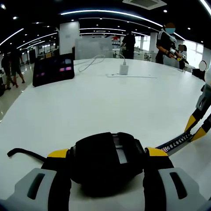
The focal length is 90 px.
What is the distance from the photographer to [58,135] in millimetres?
171

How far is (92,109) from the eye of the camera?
0.243 m

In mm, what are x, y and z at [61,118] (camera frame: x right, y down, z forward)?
(-108, 32, 211)

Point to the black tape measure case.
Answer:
(106, 160)

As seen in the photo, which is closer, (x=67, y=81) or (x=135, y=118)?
(x=135, y=118)

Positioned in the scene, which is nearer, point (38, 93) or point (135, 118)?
point (135, 118)

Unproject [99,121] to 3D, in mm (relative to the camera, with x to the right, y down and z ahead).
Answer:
(-13, 35, 209)

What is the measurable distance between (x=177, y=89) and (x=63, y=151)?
53.2 cm

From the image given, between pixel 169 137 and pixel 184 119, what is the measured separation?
0.112m

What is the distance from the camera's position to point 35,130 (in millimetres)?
174

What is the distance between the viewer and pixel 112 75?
1.502 ft

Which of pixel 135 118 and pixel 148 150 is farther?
pixel 135 118

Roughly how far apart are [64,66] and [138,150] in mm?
472

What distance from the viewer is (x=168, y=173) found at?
45mm

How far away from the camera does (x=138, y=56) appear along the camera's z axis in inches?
127.93

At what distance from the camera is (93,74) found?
1.559ft

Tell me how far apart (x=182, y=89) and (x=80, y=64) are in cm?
73.7

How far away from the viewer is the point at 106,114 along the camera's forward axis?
0.228 m
